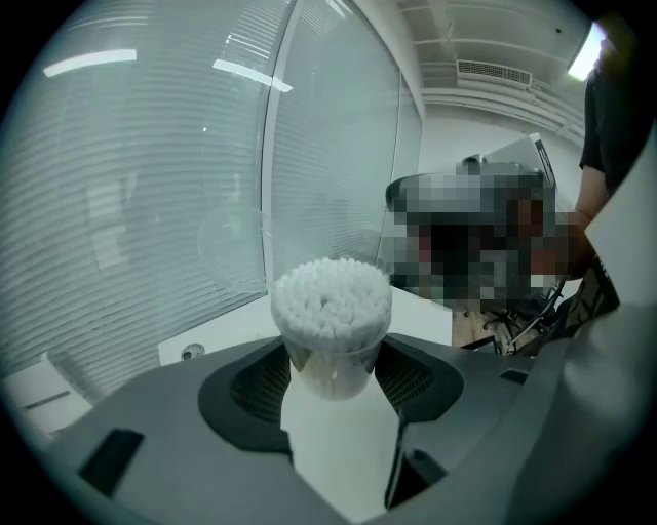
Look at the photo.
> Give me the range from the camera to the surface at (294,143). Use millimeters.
435 millimeters.
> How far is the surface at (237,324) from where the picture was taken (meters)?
0.392 meters.
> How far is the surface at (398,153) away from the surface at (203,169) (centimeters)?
141.0 centimeters.
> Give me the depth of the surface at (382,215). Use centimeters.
118.8 centimeters.
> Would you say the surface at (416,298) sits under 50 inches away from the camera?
Yep.
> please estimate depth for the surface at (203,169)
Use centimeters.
27.6 centimeters.
